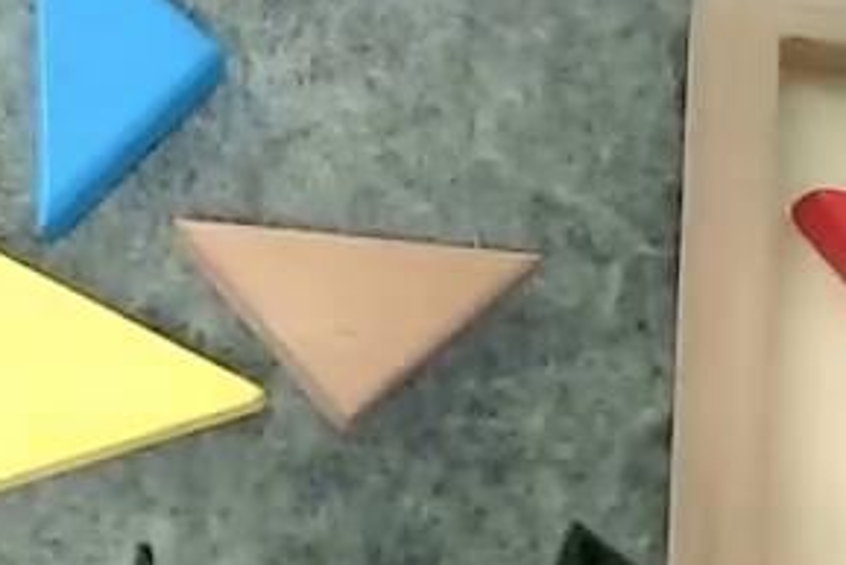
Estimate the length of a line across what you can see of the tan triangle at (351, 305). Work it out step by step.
True size ≈ 2.4 cm
Endpoints: (340, 426), (358, 237)
Size in pixels = √((358 - 340)² + (426 - 237)²) = 190 px
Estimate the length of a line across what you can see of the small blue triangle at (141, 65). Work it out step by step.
True size ≈ 2.4 cm
Endpoints: (33, 65), (223, 65)
Size in pixels = 223 - 33 = 190 px
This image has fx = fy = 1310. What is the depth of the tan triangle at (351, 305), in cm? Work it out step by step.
Distance from the camera = focal length · true size / size in pixels = 1310 · 2.4 / 190 = 16.5 cm
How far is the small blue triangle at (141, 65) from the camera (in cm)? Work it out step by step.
Distance from the camera = focal length · true size / size in pixels = 1310 · 2.4 / 190 = 16.5 cm
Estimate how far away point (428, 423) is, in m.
0.16
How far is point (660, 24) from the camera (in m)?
0.17
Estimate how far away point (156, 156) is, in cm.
16.6
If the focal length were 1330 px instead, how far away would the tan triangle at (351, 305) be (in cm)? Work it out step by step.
Distance from the camera = focal length · true size / size in pixels = 1330 · 2.4 / 190 = 16.8 cm
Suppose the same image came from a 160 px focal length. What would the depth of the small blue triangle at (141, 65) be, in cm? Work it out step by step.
Distance from the camera = focal length · true size / size in pixels = 160 · 2.4 / 190 = 2.0 cm
